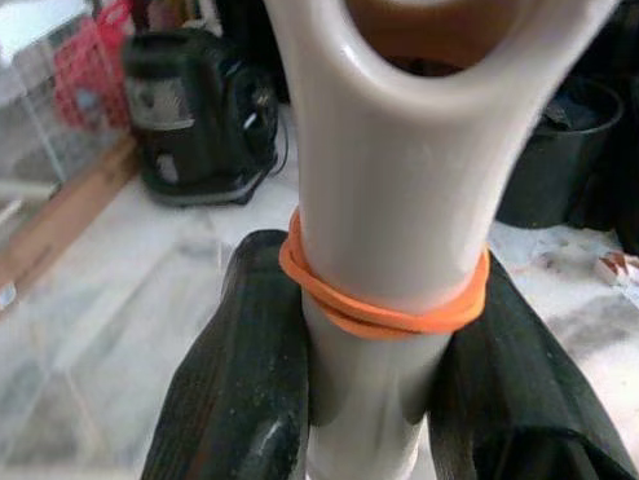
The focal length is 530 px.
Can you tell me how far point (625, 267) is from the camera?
104.7 centimetres

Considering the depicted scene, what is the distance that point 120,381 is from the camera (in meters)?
1.001

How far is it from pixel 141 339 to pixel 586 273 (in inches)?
36.05

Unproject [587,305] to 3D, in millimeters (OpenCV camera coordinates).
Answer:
(521, 128, 1031)

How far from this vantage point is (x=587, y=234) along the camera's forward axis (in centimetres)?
117.7

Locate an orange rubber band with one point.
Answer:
(383,316)

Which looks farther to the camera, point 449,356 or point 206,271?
point 206,271

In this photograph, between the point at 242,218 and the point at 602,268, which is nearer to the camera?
the point at 602,268

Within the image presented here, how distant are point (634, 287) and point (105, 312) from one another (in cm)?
108.3

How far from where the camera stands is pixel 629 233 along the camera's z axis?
1098 mm

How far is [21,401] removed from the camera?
0.986m

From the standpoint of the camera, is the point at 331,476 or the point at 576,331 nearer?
the point at 331,476

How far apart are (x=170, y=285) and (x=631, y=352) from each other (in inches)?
36.26

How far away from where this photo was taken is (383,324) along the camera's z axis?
6.1 centimetres

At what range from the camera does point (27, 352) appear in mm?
1069

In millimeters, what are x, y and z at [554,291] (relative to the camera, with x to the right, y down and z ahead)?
(471, 103, 1066)

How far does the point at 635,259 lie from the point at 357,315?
3.859 feet

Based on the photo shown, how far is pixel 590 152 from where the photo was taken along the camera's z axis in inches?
41.67

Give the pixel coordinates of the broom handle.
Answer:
(404,168)
